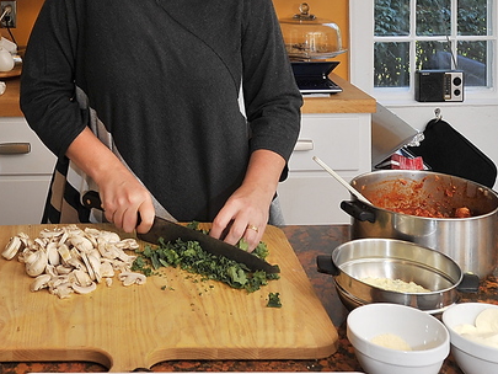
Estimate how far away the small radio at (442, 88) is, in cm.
374.6
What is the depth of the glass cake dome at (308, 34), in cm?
338.7
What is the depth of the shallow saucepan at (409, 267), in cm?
144.4
